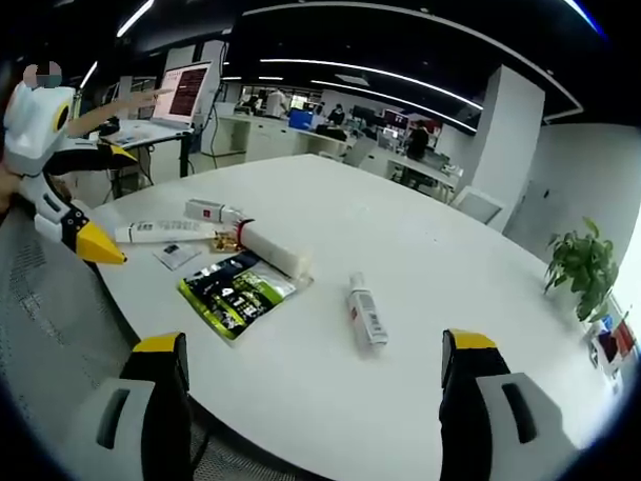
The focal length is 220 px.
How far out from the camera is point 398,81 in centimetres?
409.8

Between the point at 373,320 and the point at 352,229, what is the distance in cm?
28.1

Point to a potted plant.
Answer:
[583, 262]

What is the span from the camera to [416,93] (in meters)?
4.09

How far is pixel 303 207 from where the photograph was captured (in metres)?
0.55

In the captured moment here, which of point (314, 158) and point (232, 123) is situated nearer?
point (314, 158)

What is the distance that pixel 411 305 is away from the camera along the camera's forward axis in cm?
32.7

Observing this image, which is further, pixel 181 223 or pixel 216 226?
pixel 216 226

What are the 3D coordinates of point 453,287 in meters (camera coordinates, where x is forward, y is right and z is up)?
(0.396, 0.275, -0.099)

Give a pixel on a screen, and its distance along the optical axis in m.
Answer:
(181, 92), 0.525 m

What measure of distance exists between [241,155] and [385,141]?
254.6cm

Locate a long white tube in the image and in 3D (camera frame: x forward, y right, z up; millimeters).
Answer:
(171,231), at (303, -243, 14)

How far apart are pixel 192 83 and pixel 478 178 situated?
2.85m

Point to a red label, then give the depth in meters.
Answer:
[213, 212], 0.391 meters

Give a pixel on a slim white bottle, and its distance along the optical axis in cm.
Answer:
(366, 312), 25.8 cm

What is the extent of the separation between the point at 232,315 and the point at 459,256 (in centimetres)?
57.8

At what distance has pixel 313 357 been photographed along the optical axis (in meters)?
0.22

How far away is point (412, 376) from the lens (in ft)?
0.71

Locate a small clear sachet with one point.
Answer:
[177,255]

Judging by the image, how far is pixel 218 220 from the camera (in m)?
0.40

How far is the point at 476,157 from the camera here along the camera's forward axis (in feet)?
7.07

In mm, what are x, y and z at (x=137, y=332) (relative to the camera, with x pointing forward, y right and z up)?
(170, -205, -105)

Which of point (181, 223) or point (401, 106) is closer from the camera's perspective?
point (181, 223)
